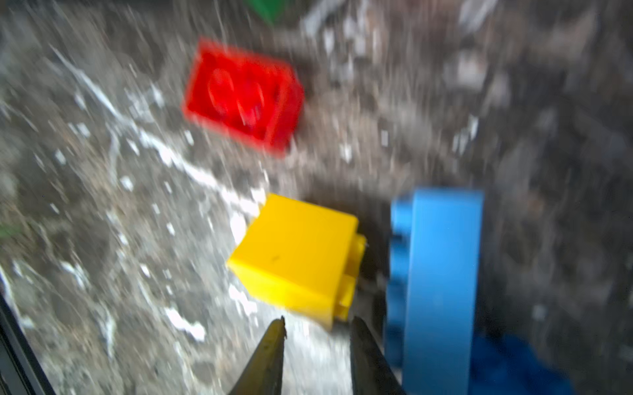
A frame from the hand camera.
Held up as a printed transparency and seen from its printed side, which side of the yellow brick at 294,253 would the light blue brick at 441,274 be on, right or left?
Right
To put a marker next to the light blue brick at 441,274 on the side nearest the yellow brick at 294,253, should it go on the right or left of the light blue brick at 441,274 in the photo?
Left
